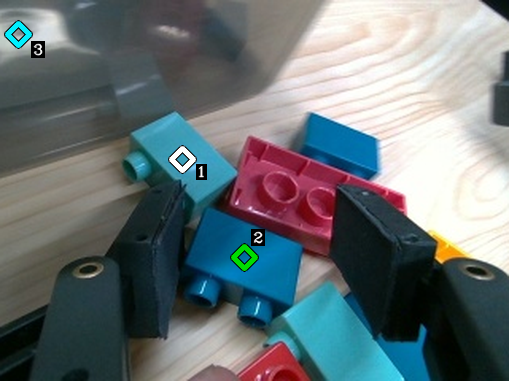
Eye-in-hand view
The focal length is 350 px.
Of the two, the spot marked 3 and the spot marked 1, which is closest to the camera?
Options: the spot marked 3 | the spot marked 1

the spot marked 3

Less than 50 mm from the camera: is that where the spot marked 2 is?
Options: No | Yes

No

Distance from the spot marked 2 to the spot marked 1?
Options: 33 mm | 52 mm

33 mm

